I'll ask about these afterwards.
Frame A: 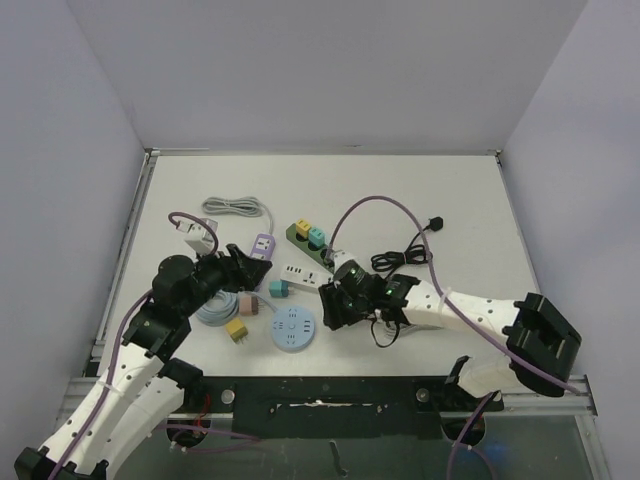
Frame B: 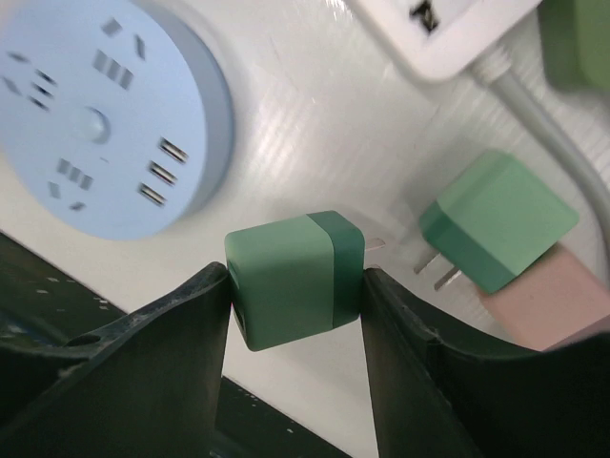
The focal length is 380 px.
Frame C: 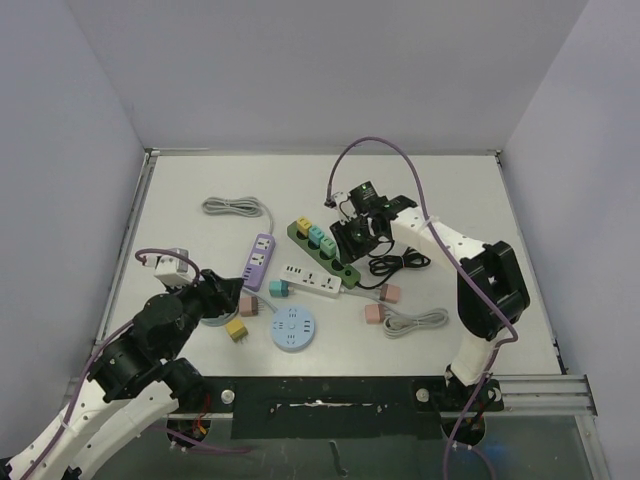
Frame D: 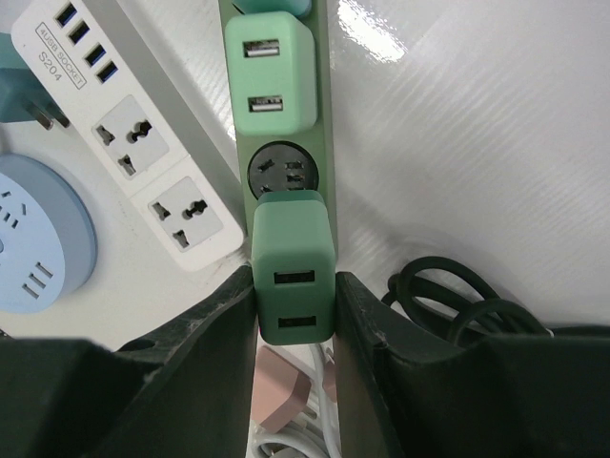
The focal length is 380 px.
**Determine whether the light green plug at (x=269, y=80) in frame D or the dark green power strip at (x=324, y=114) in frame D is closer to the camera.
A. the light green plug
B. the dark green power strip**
A

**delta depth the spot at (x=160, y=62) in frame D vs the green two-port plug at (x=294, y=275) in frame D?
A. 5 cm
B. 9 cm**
B

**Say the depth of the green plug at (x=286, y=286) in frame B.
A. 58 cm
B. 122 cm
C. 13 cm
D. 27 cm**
C

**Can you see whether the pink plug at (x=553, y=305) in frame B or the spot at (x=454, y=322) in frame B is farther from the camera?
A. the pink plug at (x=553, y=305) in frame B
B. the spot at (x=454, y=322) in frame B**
A

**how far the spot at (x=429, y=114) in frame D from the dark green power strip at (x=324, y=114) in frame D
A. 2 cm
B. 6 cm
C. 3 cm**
B

